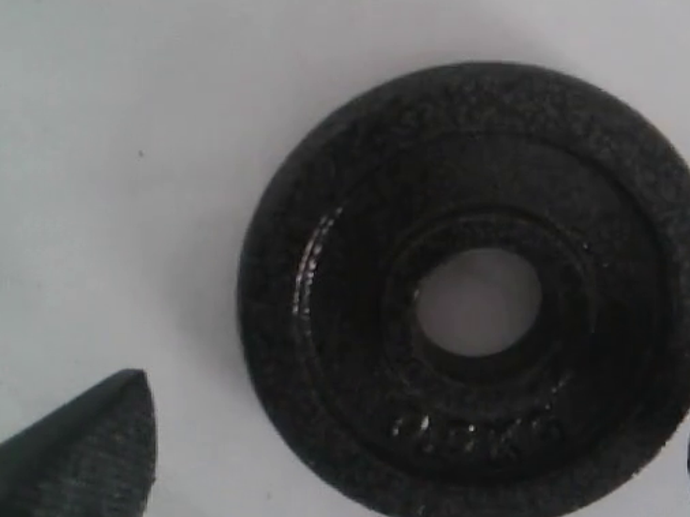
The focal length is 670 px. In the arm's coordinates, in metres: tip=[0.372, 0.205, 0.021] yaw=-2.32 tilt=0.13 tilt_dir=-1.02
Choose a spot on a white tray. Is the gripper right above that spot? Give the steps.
White tray: pixel (137, 78)
Where the gripper would land: (430, 407)
Error right in the picture ≈ -0.054 m
Error up in the picture ≈ 0.058 m
Picture right, in the arm's axes = (cos(yaw), sin(yaw)) = (cos(-2.32), sin(-2.32)) = (-0.681, -0.732)
Picture up, in the arm's axes = (-sin(yaw), cos(yaw)) = (0.732, -0.681)
Move = error right × picture right + error up × picture up = -0.054 × (-0.681, -0.732) + 0.058 × (0.732, -0.681) = (0.079, 0.000) m
Goal = tip + move = (0.372, 0.205) + (0.079, 0.000) = (0.451, 0.205) m
Length of the move = √(0.079² + 0.000²) = 0.079 m
Lined up (within 0.02 m)? 0.079 ≥ 0.02, so no
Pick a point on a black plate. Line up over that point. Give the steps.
Black plate: pixel (340, 295)
Where the gripper would land: (430, 407)
Error right in the picture ≈ -0.017 m
Error up in the picture ≈ 0.021 m
Picture right, in the arm's axes = (cos(yaw), sin(yaw)) = (cos(-2.32), sin(-2.32)) = (-0.681, -0.732)
Picture up, in the arm's axes = (-sin(yaw), cos(yaw)) = (0.732, -0.681)
Move = error right × picture right + error up × picture up = -0.017 × (-0.681, -0.732) + 0.021 × (0.732, -0.681) = (0.027, -0.002) m
Goal = tip + move = (0.372, 0.205) + (0.027, -0.002) = (0.399, 0.203) m
Length of the move = √(0.027² + (-0.002)²) = 0.027 m
Lined up to begin with (within 0.02 m)? 0.027 ≥ 0.02, so no
